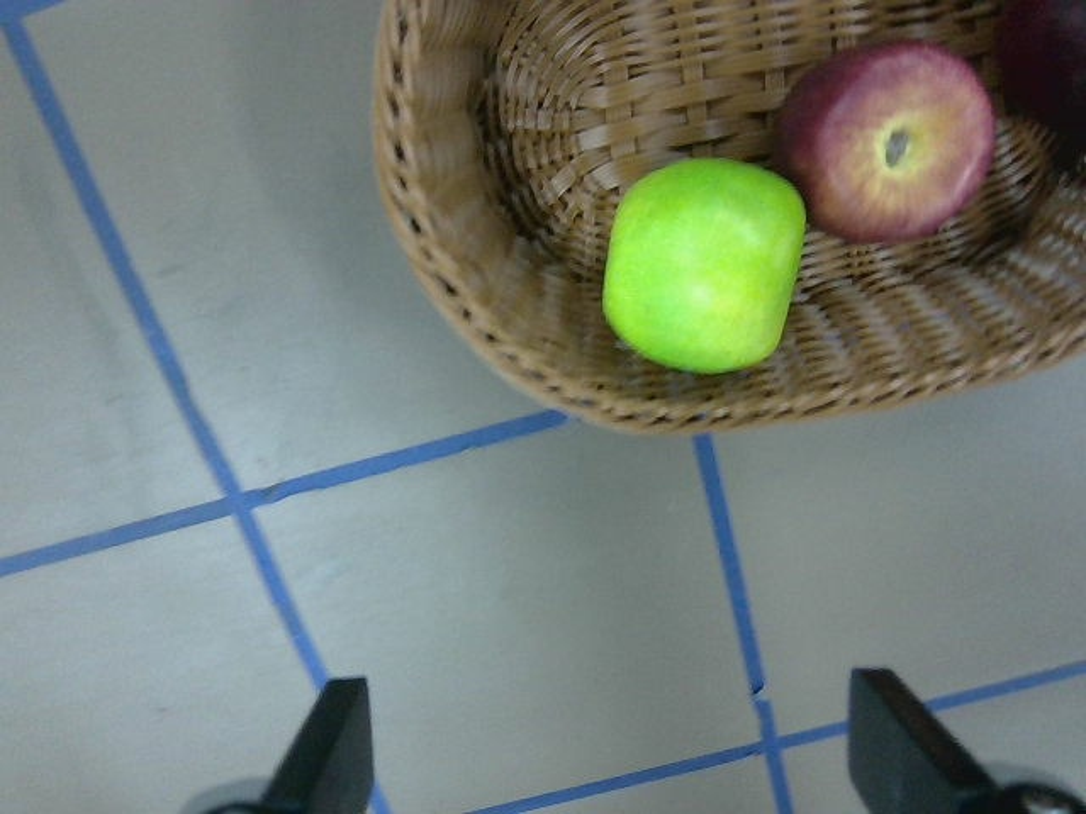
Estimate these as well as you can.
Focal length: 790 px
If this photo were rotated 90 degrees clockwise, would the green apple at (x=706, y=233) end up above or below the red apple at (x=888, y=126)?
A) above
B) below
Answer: A
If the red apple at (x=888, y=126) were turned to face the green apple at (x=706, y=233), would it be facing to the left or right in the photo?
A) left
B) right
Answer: A
